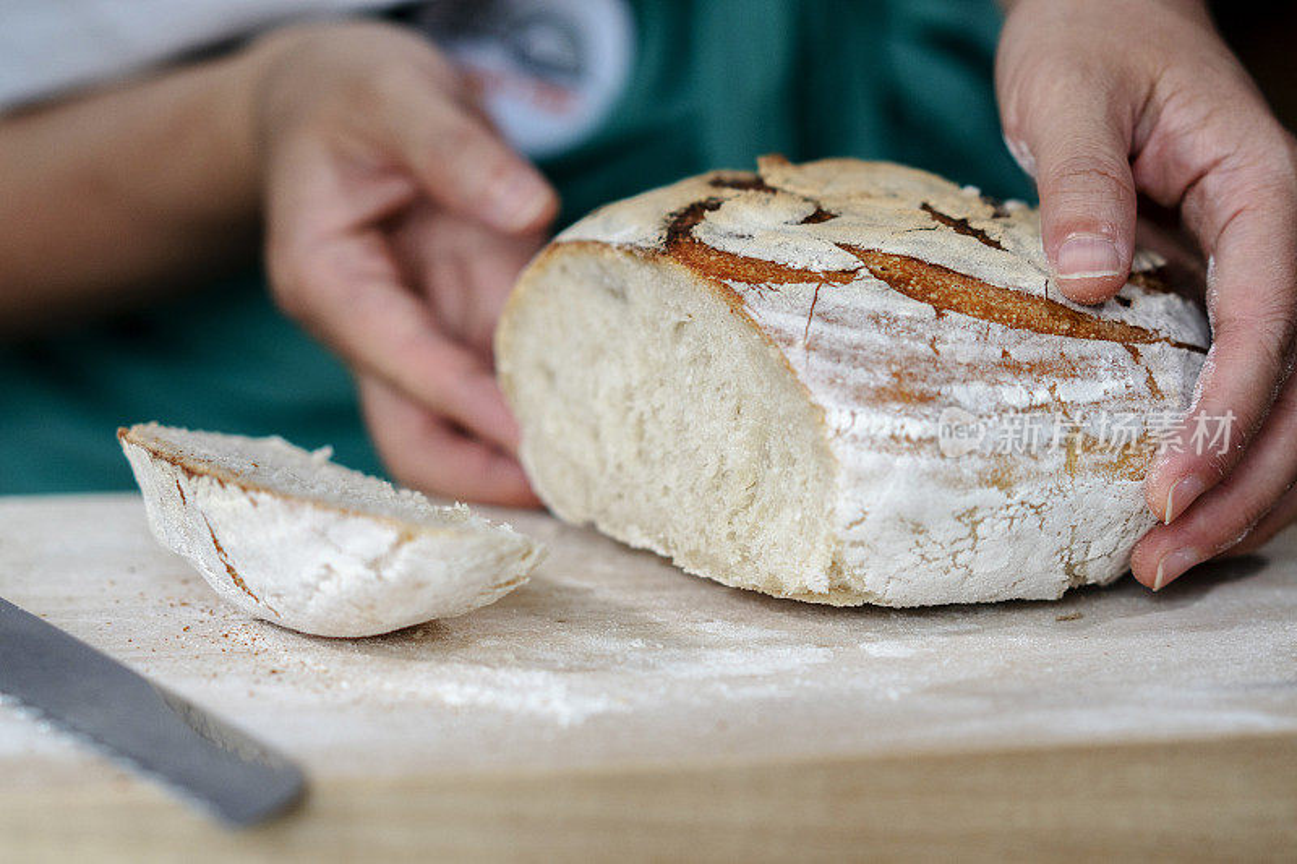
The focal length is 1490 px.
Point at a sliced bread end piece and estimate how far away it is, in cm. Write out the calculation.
Location: (318, 534)
Opposite edges: (136, 482), (513, 589)
Span in the image = √((513 − 136)² + (589 − 482)²) = 392 px
Actual span ≈ 11.1 cm
Depth = focal length × actual span / span in the image = 1490 × 11.1 / 392 = 42.2 cm
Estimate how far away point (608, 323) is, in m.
0.512
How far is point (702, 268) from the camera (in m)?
0.460
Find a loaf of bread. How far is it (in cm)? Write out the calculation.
Location: (842, 386)
Opposite edges: (496, 342), (1163, 425)
Span in the image = √((1163 − 496)² + (425 − 342)²) = 672 px
Actual span ≈ 20.7 cm
Depth = focal length × actual span / span in the image = 1490 × 20.7 / 672 = 45.9 cm
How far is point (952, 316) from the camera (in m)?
0.447
